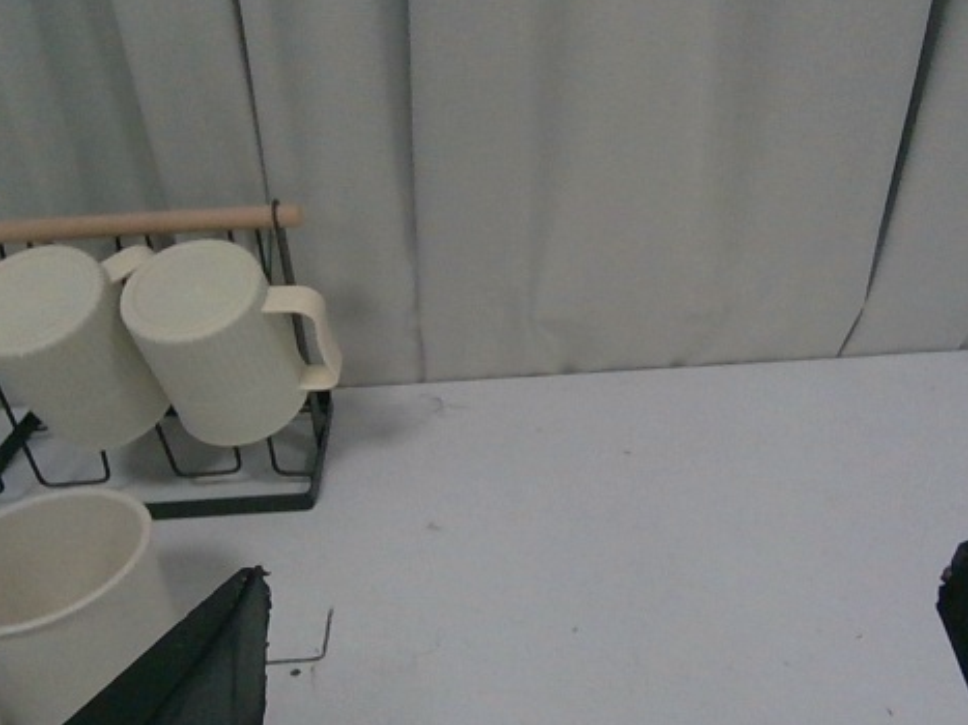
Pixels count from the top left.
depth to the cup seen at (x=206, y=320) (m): 0.425
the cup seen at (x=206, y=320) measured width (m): 0.095
